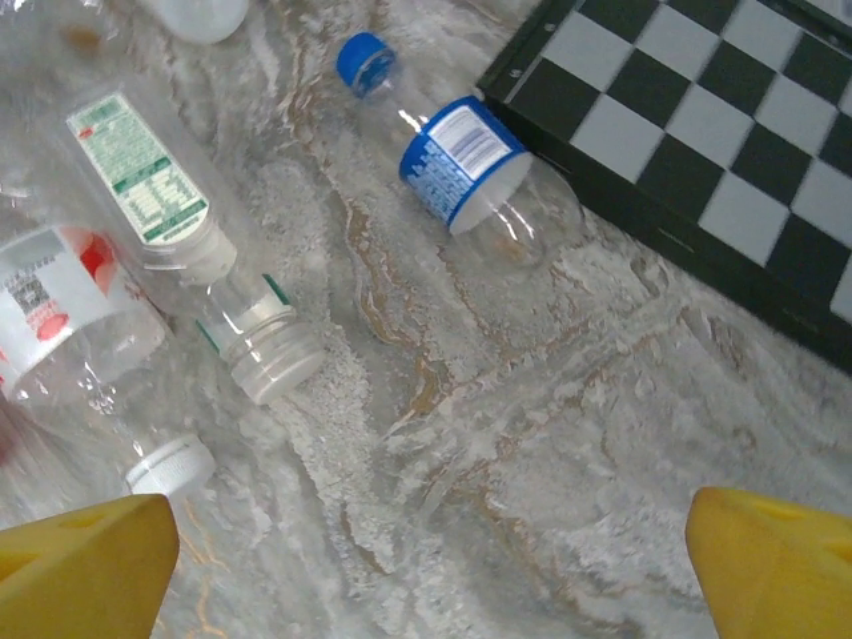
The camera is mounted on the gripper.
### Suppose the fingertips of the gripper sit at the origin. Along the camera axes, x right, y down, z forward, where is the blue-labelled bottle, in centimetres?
(3.8, -9.1, 16.1)

